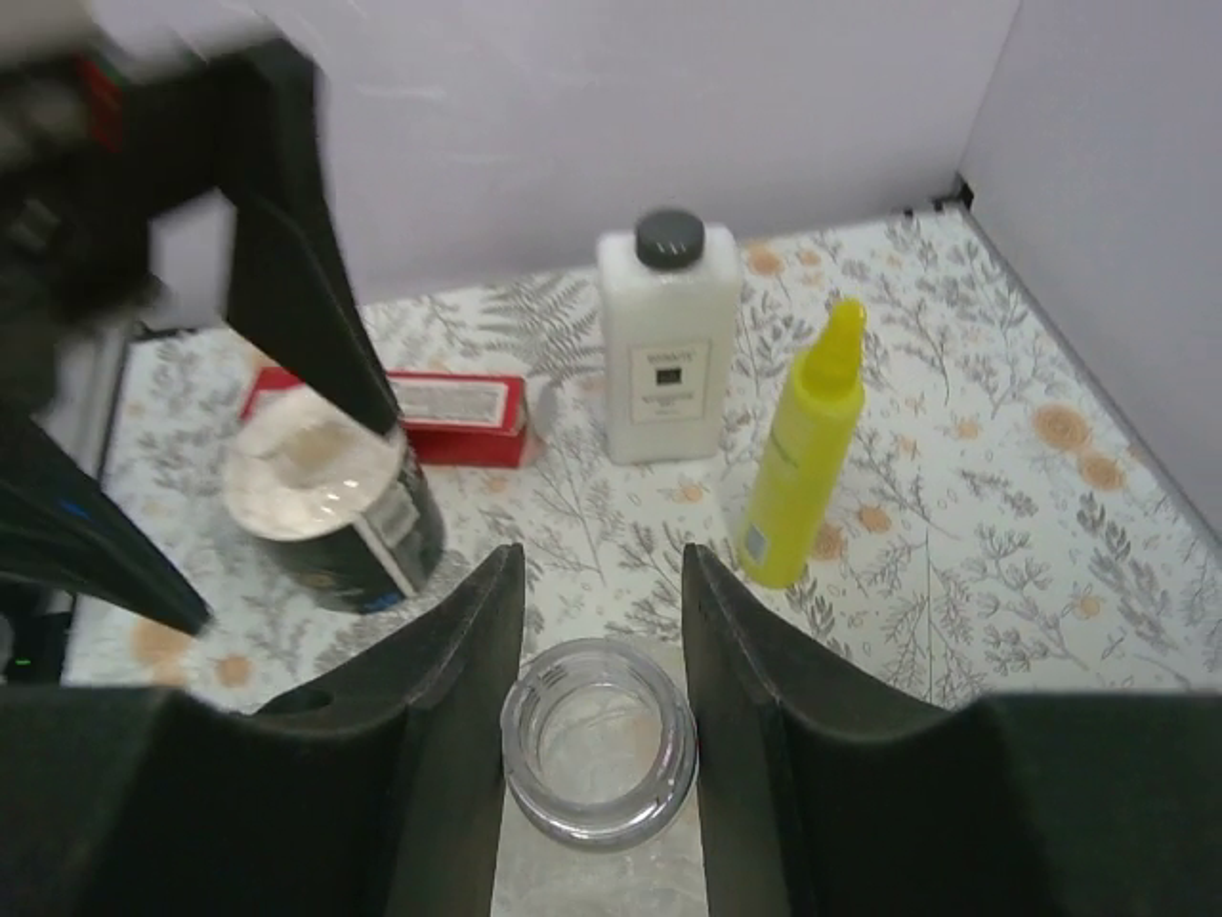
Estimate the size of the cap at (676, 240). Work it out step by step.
Real size ≈ 3.3 cm
Edges: (636, 240), (703, 240)
Size in pixels = 703 − 636 = 67 px
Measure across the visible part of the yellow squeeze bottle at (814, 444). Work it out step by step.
Real size ≈ 3.7 cm
Edges: (771, 429), (845, 455)
Size in pixels = √((845 − 771)² + (455 − 429)²) = 78 px
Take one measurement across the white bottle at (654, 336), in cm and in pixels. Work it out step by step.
Real size ≈ 7.0 cm
Edges: (605, 339), (733, 332)
Size in pixels = √((733 − 605)² + (339 − 332)²) = 128 px
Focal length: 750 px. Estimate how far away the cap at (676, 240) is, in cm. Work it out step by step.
Depth = focal length × real size ÷ size in pixels = 750 × 3.3 ÷ 67 = 36.9 cm
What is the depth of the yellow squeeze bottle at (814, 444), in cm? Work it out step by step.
Depth = focal length × real size ÷ size in pixels = 750 × 3.7 ÷ 78 = 35.6 cm
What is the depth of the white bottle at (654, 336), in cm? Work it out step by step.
Depth = focal length × real size ÷ size in pixels = 750 × 7.0 ÷ 128 = 41.0 cm
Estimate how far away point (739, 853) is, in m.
0.082
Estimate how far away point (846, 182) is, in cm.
67.4
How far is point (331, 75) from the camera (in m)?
0.504
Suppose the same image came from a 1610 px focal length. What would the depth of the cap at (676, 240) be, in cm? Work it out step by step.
Depth = focal length × real size ÷ size in pixels = 1610 × 3.3 ÷ 67 = 79.3 cm
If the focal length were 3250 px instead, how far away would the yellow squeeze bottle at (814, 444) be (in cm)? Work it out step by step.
Depth = focal length × real size ÷ size in pixels = 3250 × 3.7 ÷ 78 = 154.2 cm
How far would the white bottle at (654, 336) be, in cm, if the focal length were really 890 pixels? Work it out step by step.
Depth = focal length × real size ÷ size in pixels = 890 × 7.0 ÷ 128 = 48.7 cm
